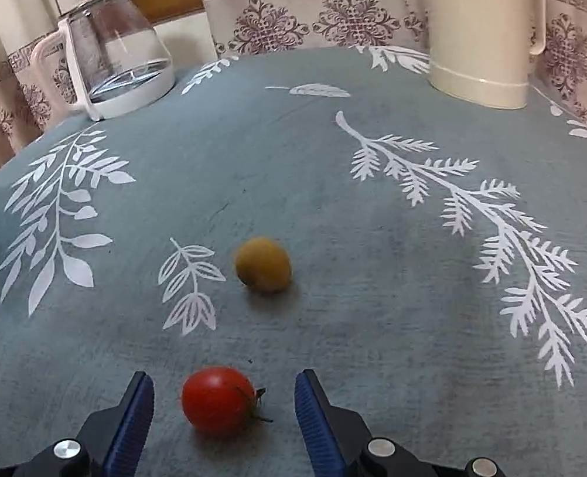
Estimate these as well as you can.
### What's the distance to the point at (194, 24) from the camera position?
59.5 centimeters

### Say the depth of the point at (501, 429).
11.0 centimeters

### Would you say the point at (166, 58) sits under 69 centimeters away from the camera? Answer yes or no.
yes

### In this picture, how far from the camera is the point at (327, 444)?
7.9 centimeters

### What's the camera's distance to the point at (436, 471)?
7.1 centimeters

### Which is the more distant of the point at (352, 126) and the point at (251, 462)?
the point at (352, 126)

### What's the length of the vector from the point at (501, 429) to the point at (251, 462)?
9.9 centimeters

